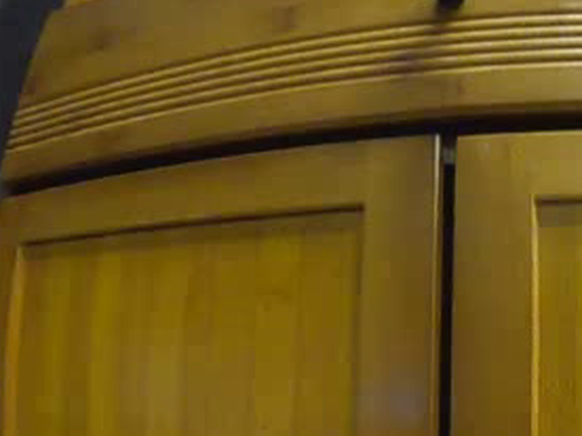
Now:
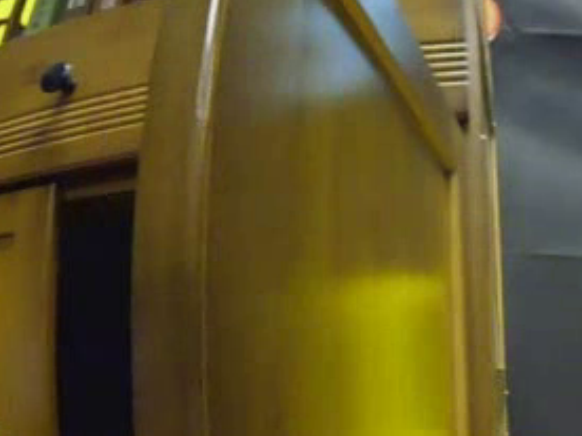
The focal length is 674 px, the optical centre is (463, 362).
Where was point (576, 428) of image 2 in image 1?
out of view
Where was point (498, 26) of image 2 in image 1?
out of view
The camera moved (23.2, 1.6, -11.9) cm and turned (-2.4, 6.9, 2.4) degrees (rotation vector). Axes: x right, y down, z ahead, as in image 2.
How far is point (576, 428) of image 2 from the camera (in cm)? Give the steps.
Same point in image 1: out of view, so can't triangulate
Depth by eye ≈ 93.7 cm
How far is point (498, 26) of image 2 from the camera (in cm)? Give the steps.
Same point in image 1: out of view, so can't triangulate
Depth by eye ≈ 95.8 cm
